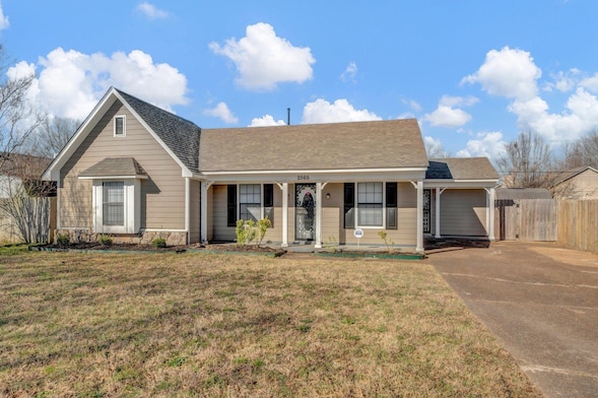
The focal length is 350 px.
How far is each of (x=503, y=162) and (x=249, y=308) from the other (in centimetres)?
3727

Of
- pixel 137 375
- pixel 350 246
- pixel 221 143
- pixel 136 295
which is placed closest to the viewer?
pixel 137 375

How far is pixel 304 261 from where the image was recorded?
9.95m

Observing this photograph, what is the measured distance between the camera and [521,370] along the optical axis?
3.58 m

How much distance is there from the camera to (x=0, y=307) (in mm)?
5498

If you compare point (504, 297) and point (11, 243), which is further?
point (11, 243)

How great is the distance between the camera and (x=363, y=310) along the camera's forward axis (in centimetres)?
546

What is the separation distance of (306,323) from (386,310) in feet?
4.60

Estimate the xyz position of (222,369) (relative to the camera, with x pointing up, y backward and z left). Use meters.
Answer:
(-1.69, -3.51, 0.76)

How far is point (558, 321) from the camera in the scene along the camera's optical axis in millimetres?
5168

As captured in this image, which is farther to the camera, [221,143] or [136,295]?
[221,143]

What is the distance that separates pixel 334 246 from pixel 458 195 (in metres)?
7.73

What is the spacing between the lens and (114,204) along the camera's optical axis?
12.7 metres

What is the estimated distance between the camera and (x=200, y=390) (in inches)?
123

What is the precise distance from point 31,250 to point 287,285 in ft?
32.8

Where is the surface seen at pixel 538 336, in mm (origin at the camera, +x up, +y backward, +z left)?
(-1779, -4542, -3098)

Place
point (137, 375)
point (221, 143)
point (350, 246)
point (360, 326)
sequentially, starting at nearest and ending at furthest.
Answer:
1. point (137, 375)
2. point (360, 326)
3. point (350, 246)
4. point (221, 143)

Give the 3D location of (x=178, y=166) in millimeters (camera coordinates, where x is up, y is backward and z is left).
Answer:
(1175, -12562, 4307)

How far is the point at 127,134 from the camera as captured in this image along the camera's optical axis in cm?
1290

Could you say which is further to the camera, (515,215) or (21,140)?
(515,215)

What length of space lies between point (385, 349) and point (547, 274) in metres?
6.87

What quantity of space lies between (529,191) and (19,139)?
28284mm

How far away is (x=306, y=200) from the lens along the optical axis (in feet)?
43.9
